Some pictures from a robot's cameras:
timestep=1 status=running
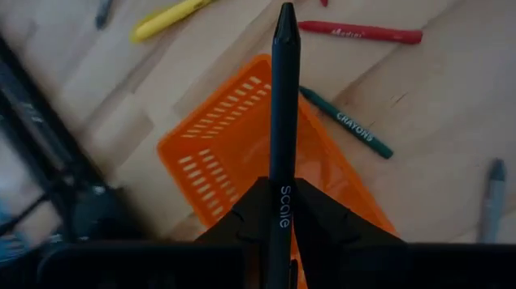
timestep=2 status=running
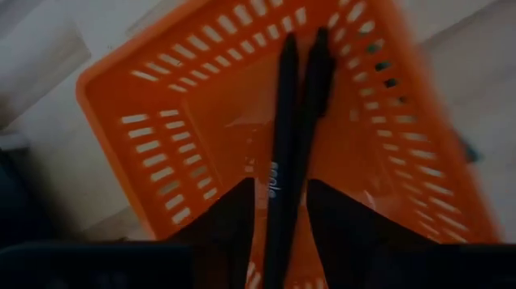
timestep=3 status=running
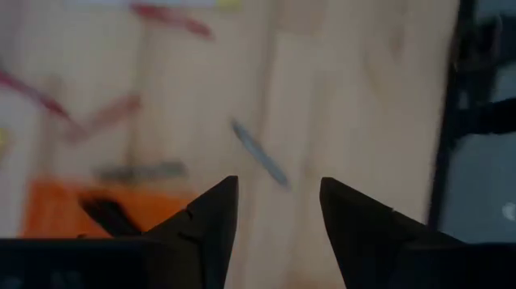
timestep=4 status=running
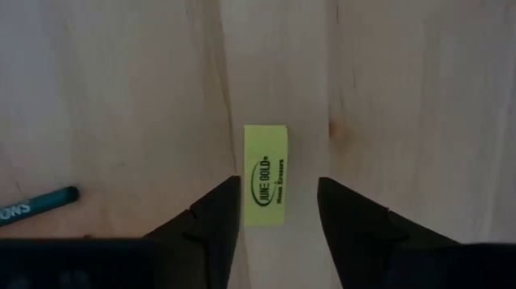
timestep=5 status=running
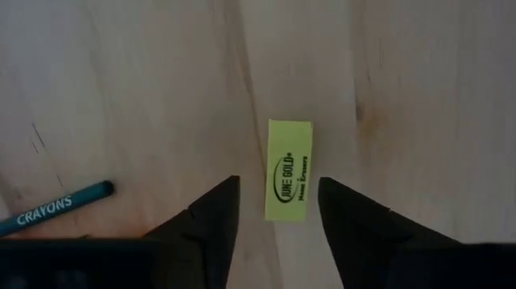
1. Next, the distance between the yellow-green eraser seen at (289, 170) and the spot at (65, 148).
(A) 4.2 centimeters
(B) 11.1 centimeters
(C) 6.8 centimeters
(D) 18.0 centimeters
(B)
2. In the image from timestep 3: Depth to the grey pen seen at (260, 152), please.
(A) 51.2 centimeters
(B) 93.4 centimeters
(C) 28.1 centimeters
(C)
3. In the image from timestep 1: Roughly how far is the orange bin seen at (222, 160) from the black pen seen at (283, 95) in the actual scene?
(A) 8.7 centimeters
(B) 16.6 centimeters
(B)
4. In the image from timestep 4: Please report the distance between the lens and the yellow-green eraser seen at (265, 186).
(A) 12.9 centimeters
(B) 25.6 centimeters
(A)
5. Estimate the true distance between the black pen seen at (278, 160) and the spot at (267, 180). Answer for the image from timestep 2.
2.0 centimeters
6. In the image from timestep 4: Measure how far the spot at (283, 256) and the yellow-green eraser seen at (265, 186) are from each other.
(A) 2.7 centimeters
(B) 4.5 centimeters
(B)
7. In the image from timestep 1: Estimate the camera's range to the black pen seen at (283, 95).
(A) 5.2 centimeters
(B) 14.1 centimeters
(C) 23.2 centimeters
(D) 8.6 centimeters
(D)
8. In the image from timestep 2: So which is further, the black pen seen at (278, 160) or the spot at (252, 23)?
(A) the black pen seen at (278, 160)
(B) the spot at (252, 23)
(A)
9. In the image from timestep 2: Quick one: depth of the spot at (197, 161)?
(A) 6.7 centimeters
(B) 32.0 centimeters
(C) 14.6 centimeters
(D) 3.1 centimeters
(C)
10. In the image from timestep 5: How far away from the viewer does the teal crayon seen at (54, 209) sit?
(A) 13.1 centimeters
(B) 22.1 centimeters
(A)
